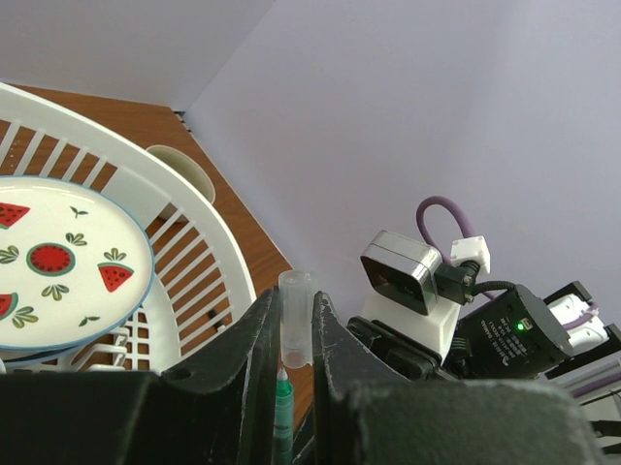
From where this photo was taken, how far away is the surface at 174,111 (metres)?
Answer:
roughly 0.937 m
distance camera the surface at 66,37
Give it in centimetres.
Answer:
roughly 58.6 cm
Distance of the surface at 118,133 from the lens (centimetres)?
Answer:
roughly 70.9 cm
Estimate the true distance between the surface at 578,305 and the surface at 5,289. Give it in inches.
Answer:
roughly 23.7 in
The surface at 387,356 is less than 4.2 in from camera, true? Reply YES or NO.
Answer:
NO
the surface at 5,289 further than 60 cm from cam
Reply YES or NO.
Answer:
NO
